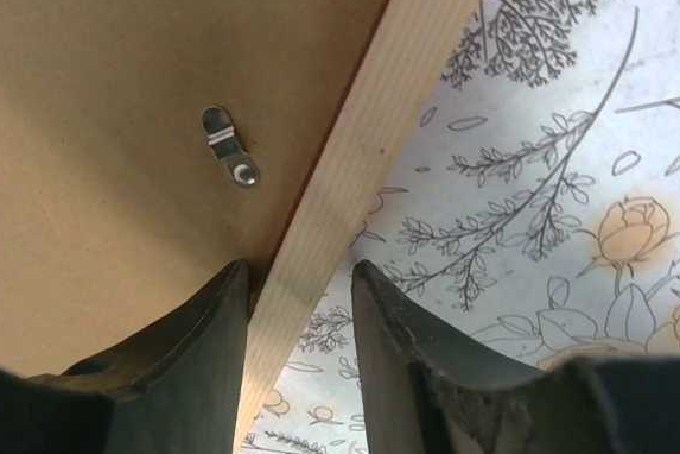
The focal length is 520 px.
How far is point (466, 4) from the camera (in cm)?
11.2
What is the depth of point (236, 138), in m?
0.134
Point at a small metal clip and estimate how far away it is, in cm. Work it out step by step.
Position in the image: (233, 156)
Endpoints: (207, 107), (249, 187)
Span in pixels = √((249 − 207)² + (187 − 107)²) = 90 px
True span ≈ 2.4 cm
Depth = focal length × true span ÷ span in pixels = 520 × 2.4 ÷ 90 = 13.9 cm
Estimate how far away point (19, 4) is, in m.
0.127
